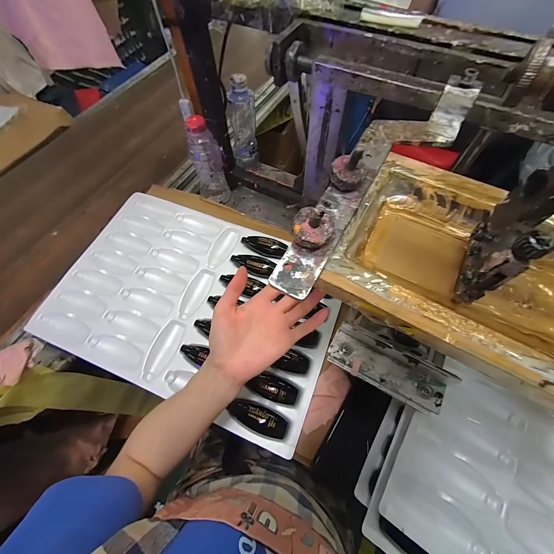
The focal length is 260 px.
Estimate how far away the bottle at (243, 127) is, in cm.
56.8
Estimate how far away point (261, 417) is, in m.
0.394
